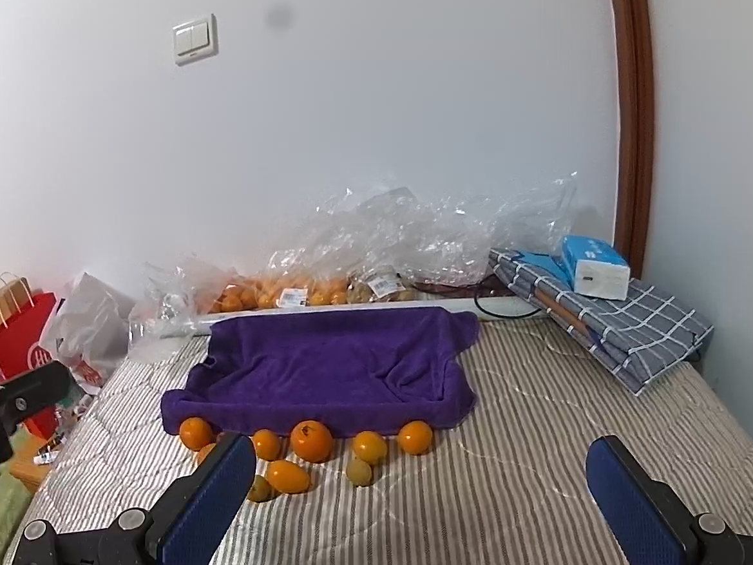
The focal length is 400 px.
Would a 20 millimeters slot accommodate the orange at [310, 438] widthwise? No.
